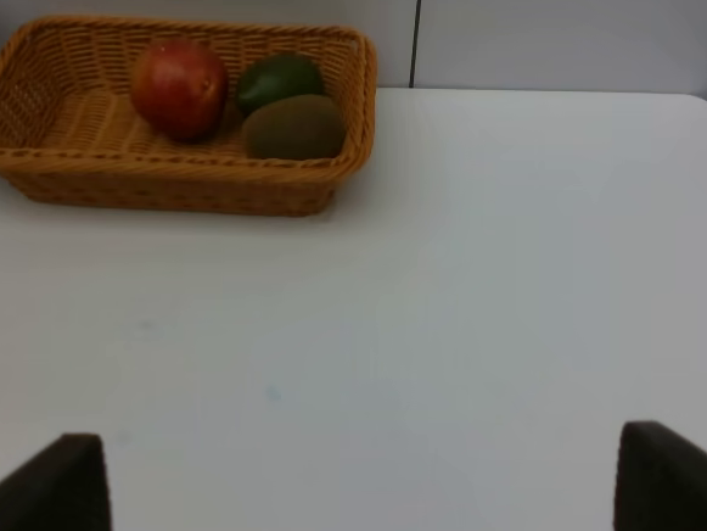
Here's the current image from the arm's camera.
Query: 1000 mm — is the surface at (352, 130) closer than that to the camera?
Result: Yes.
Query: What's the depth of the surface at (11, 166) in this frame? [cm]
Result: Approximately 48.7 cm.
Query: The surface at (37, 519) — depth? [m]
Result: Approximately 0.095 m.
